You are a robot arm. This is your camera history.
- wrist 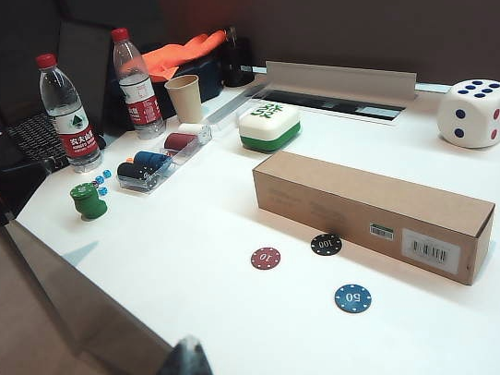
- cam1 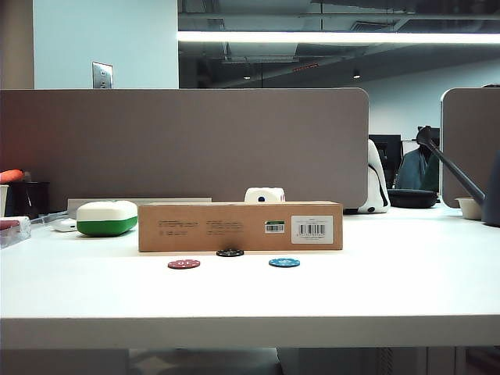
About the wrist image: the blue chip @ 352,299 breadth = 39 mm.
